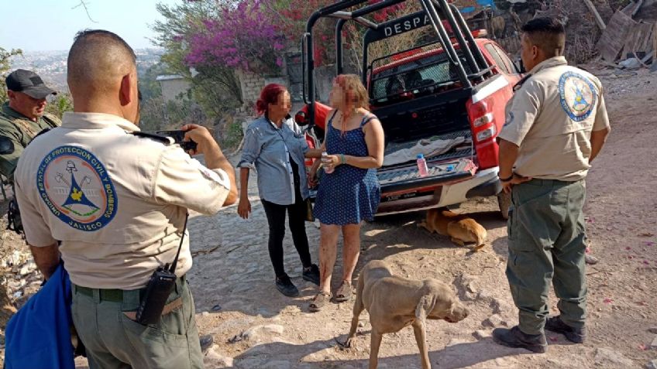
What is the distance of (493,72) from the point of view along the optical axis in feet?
18.7

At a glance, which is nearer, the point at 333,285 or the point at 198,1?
the point at 333,285

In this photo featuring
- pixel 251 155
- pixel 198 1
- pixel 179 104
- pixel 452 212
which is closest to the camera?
pixel 251 155

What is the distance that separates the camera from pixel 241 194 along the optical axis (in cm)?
424

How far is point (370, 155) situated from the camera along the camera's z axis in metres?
3.88

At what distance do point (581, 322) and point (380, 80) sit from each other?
13.2 feet

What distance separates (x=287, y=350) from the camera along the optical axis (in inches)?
135

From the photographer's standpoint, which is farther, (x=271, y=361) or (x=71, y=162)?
(x=271, y=361)

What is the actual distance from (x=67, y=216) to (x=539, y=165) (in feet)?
8.18

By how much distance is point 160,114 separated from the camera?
68.5 ft

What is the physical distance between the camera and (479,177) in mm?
4371

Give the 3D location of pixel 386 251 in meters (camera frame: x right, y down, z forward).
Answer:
(0.61, 0.70, 5.04)

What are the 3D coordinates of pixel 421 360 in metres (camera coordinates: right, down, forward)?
(0.55, 1.04, 2.86)

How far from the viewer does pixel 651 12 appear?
1255 centimetres

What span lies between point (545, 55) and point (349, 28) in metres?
9.62

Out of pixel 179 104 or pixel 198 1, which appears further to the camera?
pixel 179 104

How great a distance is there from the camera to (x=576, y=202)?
2977 millimetres

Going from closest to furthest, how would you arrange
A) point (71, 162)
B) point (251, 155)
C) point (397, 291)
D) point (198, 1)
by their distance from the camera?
point (71, 162), point (397, 291), point (251, 155), point (198, 1)

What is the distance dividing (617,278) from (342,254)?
2547 millimetres

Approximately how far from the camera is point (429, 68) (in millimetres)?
6062

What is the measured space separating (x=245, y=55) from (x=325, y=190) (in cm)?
1175

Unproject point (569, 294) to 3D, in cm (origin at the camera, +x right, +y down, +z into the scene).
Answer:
(157, 72, 314)

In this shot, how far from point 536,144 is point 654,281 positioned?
70.1 inches
